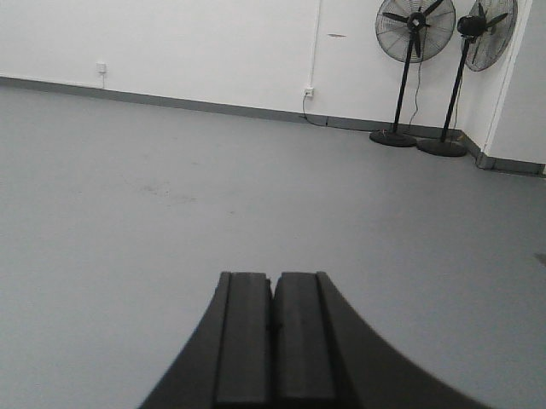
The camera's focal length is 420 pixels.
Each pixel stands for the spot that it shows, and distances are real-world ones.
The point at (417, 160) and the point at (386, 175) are 0.5 m apart.
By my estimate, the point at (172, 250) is 1.8 m from the camera.
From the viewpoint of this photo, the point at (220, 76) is 4.0 m away.
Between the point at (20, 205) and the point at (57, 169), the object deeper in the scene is the point at (57, 169).
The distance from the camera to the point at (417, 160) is 3.2 m.
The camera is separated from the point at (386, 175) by 2.9 m.
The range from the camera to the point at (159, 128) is 3.5 m.
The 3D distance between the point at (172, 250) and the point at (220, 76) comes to 2.6 m.
